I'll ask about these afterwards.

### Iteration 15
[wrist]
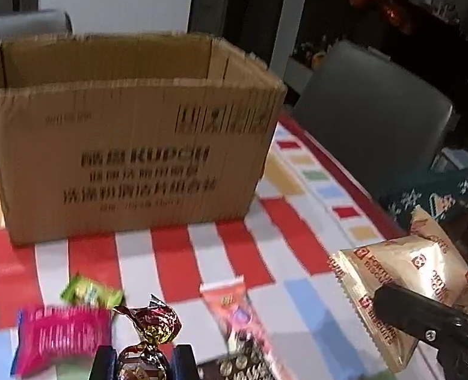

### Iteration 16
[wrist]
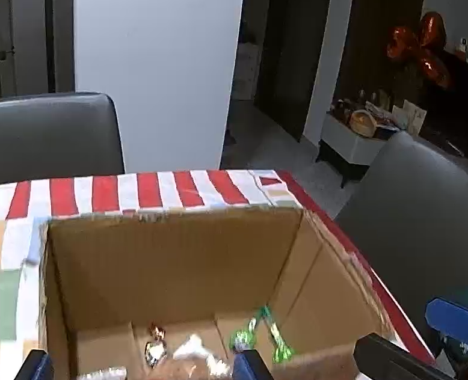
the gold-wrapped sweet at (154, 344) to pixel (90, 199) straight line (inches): 11.8
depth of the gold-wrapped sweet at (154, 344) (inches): 13.0

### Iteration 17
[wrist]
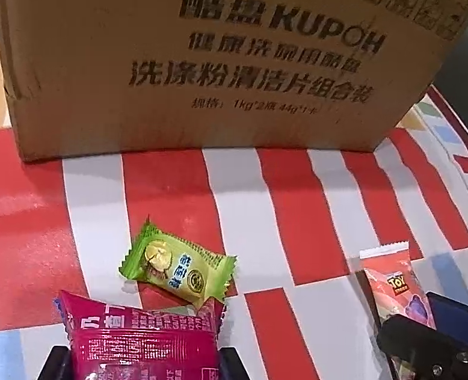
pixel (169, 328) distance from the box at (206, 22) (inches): 4.5
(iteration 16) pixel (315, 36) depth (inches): 107.0
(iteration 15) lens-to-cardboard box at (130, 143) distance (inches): 10.6
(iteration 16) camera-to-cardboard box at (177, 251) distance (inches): 12.3
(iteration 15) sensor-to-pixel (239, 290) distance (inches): 11.8
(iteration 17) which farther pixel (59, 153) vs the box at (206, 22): pixel (59, 153)
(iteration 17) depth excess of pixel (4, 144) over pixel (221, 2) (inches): 1.5
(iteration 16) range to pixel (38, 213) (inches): 19.4
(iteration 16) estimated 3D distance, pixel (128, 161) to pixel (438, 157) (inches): 44.6
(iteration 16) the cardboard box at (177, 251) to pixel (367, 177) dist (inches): 27.2
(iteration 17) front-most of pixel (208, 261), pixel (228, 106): pixel (208, 261)
